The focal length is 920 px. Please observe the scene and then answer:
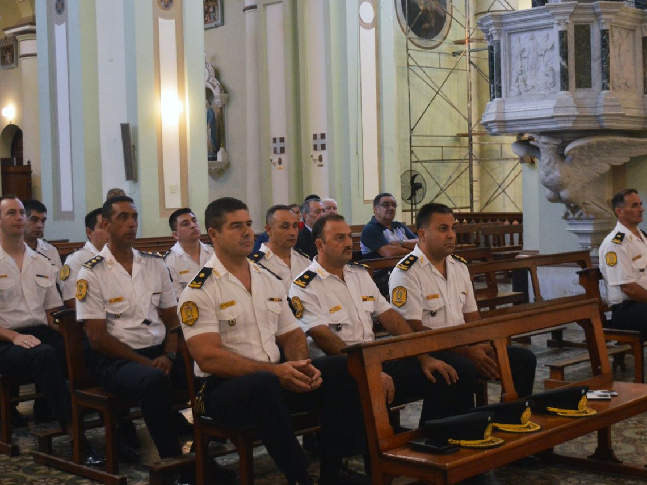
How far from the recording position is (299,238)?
715cm

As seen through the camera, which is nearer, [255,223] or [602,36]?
[602,36]

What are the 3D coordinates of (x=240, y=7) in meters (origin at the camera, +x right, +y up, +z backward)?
(-1.48, 4.18, -16.36)

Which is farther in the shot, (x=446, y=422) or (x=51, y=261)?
(x=51, y=261)

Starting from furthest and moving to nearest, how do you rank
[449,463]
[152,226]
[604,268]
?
1. [152,226]
2. [604,268]
3. [449,463]

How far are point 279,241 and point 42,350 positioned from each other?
141 centimetres

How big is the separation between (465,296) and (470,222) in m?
10.2

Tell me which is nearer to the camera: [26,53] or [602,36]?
[602,36]

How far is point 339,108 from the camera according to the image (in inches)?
525

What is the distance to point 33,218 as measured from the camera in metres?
5.81

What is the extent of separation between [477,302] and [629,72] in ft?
7.90

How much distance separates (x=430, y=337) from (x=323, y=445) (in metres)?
0.63

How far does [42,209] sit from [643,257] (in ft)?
12.3

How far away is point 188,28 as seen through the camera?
10.5 meters

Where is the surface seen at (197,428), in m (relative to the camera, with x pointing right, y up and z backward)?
(-0.49, -0.73, -3.60)

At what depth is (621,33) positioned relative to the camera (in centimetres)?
727

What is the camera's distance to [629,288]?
17.6 ft

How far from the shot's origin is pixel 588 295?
5.71 m

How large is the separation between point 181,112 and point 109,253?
21.1 ft

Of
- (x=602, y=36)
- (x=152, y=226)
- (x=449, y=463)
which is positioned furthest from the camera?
(x=152, y=226)

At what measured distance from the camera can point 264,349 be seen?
11.9ft

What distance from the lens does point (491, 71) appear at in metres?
7.64

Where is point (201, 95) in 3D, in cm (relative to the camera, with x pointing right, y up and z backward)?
(-142, 172, -1075)
